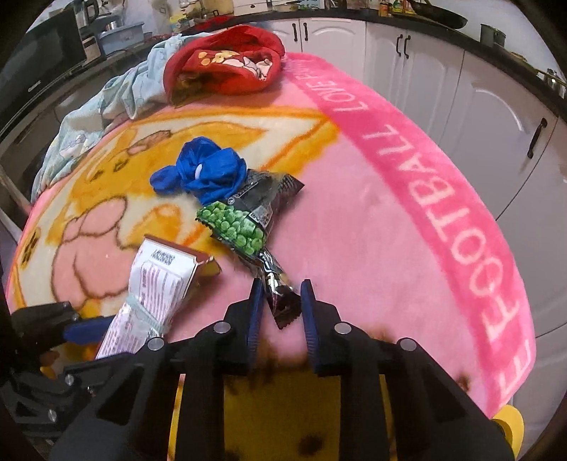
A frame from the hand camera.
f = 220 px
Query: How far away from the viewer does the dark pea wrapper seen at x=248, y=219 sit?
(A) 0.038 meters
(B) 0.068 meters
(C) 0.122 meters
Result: C
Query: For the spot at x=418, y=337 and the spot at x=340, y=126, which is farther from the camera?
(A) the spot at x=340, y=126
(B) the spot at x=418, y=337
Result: A
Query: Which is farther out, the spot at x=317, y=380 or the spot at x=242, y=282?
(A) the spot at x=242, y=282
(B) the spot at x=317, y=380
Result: A
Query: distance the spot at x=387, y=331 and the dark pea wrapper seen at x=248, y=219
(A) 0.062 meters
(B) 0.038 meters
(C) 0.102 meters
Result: C
